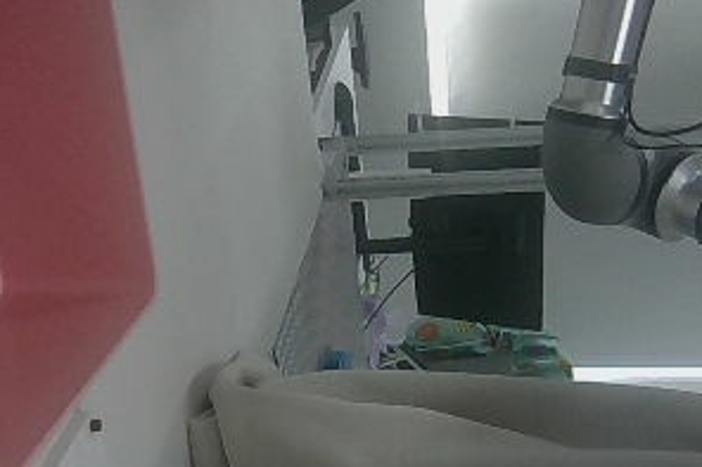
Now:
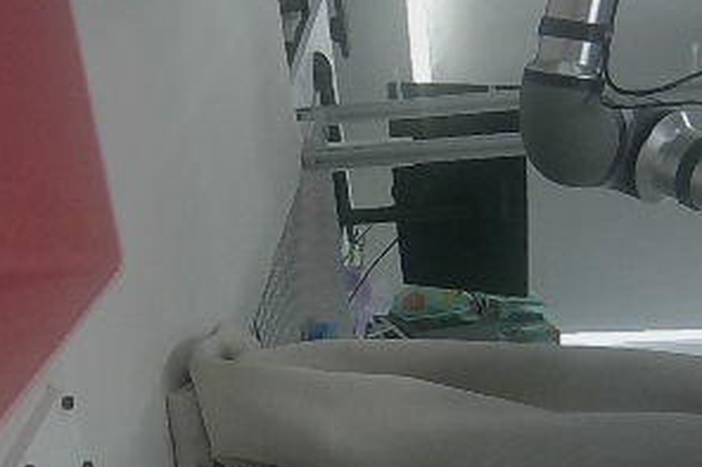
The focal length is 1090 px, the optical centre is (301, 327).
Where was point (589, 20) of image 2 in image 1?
[613, 60]
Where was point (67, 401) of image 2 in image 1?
[95, 424]
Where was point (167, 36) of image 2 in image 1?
[198, 67]
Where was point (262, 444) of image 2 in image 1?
out of view
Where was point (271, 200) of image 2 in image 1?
[292, 228]
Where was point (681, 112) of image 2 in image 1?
out of view
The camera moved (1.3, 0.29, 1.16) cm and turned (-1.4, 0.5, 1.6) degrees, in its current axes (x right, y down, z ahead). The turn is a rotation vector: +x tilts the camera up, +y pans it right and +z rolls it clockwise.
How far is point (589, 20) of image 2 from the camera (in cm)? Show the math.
In image 1: (613, 60)
Lens distortion: small
With the camera's turn undone = (613, 60) rotated by (1.4, -0.5, -1.6) degrees = (597, 24)
Shift in x = 597 - 589 = 8 px, too small to triangulate
Depth by eye: about 124.8 cm
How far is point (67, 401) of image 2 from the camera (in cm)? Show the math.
In image 1: (95, 424)
Lens distortion: small
With the camera's turn undone = (95, 424) rotated by (1.4, -0.5, -1.6) degrees = (88, 403)
Shift in x = 88 - 67 = 21 px
Pixels from centre = 88 - 301 = -213 px
Depth = (focal length * move right - pixels from centre * move ahead) / shift = (1090 * 1.3 - (-213) * 1.16) / 21 = (1417 - (-247.08)) / 21 = 1664.08 / 21 = 79.2 cm
